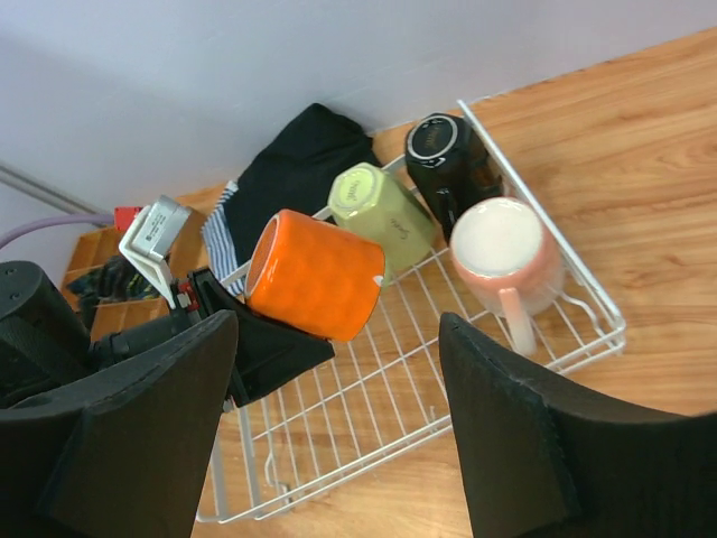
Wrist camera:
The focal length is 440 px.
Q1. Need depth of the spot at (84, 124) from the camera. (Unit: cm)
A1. 68.9 centimetres.

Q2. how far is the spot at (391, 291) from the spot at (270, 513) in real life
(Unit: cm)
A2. 28.9 centimetres.

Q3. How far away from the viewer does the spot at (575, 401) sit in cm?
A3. 7.5 centimetres.

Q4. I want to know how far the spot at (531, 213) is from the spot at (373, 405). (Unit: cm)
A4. 27.9 centimetres.

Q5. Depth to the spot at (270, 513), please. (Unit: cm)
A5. 48.4 centimetres.

